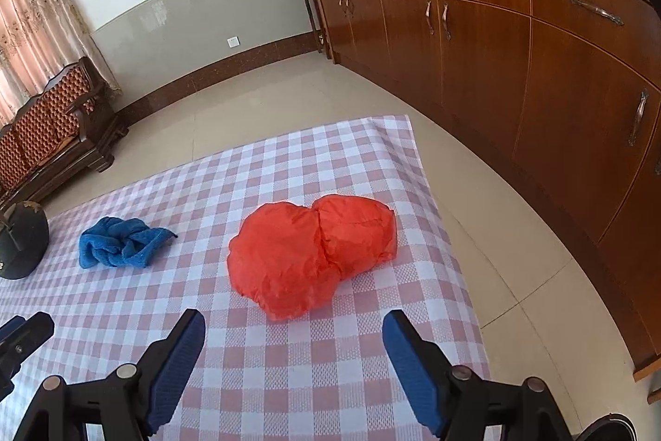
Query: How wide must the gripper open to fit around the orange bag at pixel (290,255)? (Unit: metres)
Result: Roughly 0.057 metres.
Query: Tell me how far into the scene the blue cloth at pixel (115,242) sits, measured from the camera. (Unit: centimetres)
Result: Roughly 23.9 centimetres.
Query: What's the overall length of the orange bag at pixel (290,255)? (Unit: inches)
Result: Roughly 4.1 inches.
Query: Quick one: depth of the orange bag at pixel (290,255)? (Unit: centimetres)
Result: Roughly 15.0 centimetres.
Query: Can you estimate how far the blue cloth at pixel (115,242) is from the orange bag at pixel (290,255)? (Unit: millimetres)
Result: Roughly 192 millimetres.
